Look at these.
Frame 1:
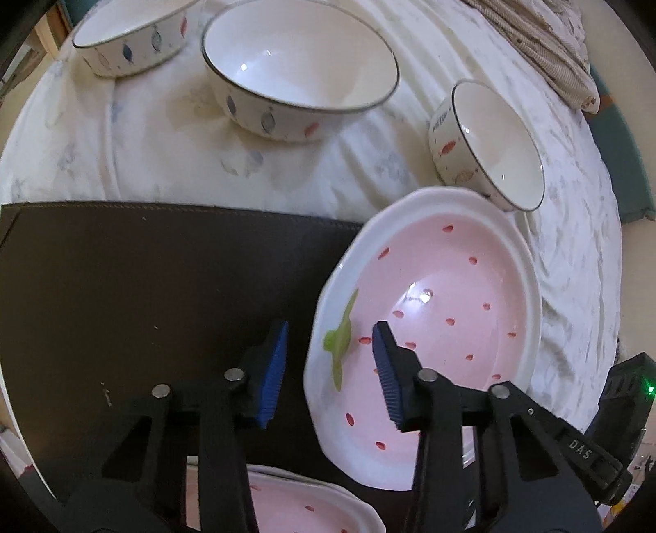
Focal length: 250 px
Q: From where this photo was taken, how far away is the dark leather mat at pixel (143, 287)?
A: 0.107 meters.
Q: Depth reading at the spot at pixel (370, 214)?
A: 0.153 meters.
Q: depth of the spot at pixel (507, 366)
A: 0.161 meters.
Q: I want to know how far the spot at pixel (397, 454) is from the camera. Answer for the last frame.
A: 0.121 meters.
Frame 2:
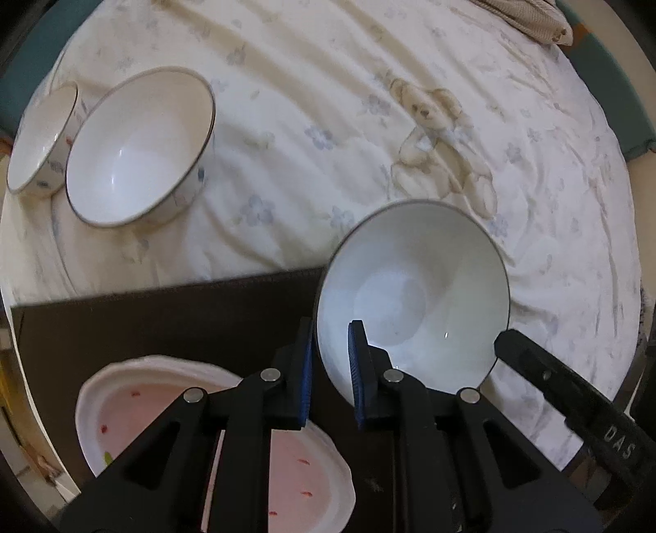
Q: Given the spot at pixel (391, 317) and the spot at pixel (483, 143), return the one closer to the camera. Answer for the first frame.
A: The spot at pixel (391, 317).
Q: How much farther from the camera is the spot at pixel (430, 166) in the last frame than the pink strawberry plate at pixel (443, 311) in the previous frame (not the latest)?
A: 0.028 meters.
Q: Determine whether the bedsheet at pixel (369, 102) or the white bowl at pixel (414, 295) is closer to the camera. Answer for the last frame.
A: The white bowl.
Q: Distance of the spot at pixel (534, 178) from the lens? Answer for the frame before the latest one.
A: 0.154 meters.
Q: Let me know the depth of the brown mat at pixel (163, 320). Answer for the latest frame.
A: 0.142 meters.
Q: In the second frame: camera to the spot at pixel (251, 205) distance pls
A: 0.159 meters.
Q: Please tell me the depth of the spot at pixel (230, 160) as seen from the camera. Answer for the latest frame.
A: 0.159 meters.
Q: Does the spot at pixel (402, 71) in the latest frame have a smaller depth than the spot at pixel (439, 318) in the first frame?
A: Nope.
